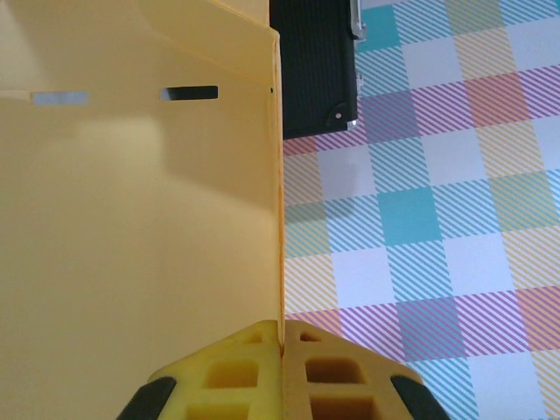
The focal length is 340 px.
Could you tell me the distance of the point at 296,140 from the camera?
1.981ft

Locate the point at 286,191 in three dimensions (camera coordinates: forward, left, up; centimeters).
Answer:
(58.8, -1.8, 3.4)

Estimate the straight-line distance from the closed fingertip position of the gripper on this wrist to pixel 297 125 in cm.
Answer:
33.9

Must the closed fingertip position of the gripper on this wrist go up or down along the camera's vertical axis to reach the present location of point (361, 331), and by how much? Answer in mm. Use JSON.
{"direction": "down", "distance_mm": 151}

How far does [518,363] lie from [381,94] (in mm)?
471

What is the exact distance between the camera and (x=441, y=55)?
1.974 feet

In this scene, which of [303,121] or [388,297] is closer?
[303,121]

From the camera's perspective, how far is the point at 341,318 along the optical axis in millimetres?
538

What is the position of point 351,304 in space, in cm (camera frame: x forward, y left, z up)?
(54.0, -11.9, -14.7)

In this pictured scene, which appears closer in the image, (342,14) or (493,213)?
(342,14)

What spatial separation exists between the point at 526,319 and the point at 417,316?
15.5 cm

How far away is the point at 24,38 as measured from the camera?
13.0 cm

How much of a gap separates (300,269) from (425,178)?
0.836 ft

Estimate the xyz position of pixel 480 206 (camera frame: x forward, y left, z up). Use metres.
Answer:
(0.545, -0.327, 0.008)

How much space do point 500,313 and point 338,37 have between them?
0.460 m

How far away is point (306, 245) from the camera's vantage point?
1.857 ft

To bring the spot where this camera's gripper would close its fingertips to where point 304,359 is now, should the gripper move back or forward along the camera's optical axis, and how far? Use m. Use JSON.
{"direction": "back", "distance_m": 0.022}

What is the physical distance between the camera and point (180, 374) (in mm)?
65

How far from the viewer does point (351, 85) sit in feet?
1.235

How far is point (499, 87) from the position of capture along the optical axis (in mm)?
577

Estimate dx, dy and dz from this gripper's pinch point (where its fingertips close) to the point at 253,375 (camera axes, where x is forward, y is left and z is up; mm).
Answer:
(-20, 6, 0)

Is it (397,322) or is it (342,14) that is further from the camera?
(397,322)

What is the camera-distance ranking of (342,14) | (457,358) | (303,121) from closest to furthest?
(342,14) < (303,121) < (457,358)

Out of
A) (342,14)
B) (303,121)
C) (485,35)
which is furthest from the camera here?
(485,35)

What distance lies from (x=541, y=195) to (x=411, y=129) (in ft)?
0.733

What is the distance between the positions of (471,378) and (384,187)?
12.28 inches

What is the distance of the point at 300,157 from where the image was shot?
59.7 cm
